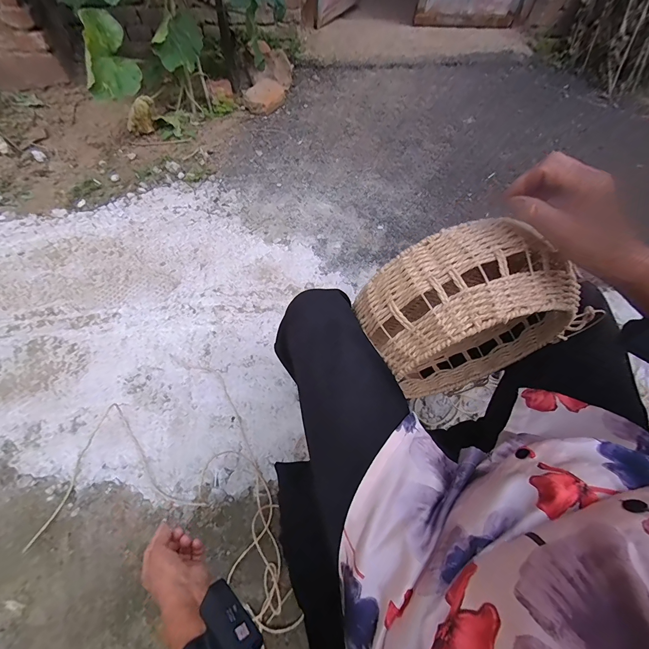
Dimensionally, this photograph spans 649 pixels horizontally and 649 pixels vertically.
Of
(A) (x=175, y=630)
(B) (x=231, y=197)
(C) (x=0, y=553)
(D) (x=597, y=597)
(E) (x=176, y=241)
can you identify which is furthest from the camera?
(B) (x=231, y=197)

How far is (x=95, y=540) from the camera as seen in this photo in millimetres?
689

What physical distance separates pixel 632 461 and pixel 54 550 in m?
0.990

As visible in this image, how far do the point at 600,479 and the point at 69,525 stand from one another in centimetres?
94.3

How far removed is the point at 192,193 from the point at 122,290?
1.567 feet

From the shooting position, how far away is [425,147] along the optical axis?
1581 mm

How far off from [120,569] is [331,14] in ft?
9.455

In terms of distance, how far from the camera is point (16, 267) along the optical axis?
3.315ft

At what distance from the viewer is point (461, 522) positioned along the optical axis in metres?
0.271

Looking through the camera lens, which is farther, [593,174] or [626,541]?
[593,174]

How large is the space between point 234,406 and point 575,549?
0.744 metres

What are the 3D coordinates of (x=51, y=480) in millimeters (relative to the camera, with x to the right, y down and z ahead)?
(-619, 354, 727)

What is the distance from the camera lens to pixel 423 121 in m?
1.677

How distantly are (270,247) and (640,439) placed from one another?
1.009 m

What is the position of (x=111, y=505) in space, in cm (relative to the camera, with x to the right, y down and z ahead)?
(-47.9, 40.6, 71.9)

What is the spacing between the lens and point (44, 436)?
2.527 feet

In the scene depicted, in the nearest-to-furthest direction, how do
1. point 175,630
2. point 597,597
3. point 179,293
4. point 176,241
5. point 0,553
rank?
point 597,597 < point 175,630 < point 0,553 < point 179,293 < point 176,241

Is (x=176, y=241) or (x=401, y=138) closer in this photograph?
(x=176, y=241)

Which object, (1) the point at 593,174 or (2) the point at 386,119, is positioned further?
(2) the point at 386,119

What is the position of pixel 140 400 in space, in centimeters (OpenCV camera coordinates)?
(-47.0, 19.3, 81.5)

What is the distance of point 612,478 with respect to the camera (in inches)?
10.05

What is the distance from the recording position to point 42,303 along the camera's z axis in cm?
94.8

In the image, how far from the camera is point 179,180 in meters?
1.256
